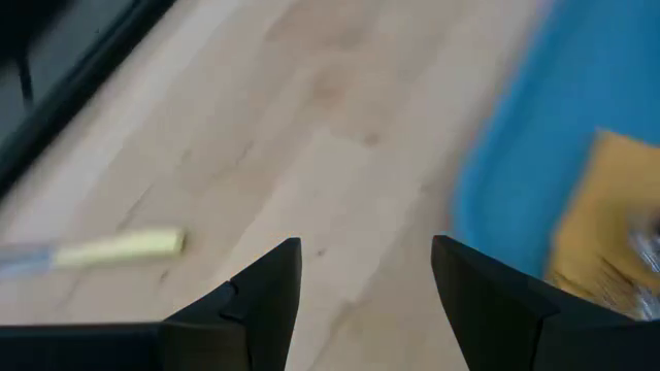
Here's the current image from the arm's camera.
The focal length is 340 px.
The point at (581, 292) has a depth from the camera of 17.2 cm.
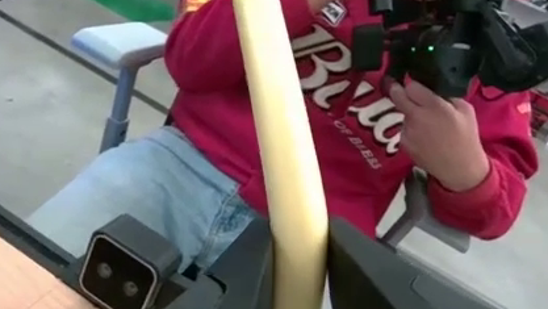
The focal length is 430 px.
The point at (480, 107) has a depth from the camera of 65.5 cm.
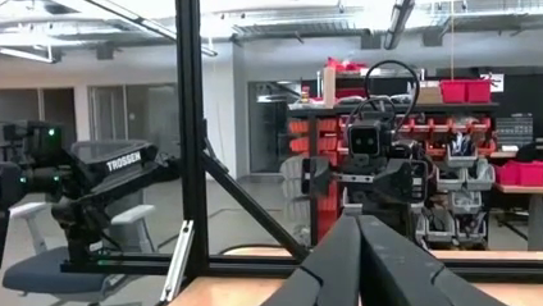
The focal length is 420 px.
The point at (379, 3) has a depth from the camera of 459.1 cm.
